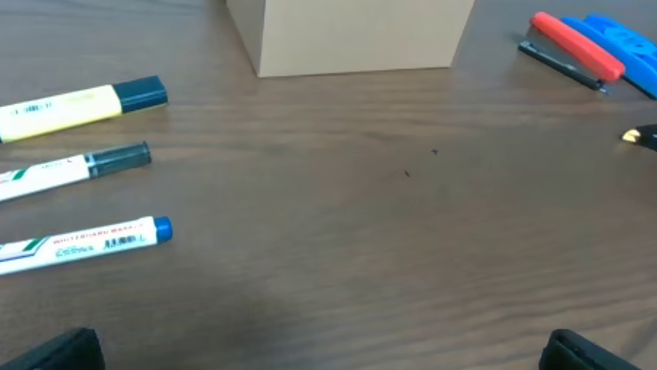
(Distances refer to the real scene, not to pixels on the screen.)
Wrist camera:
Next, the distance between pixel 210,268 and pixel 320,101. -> ~18 cm
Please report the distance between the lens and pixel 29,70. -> ~35 cm
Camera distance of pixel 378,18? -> ~39 cm
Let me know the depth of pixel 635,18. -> ~64 cm
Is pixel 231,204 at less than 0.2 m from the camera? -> No
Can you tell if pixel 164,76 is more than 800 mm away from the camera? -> No
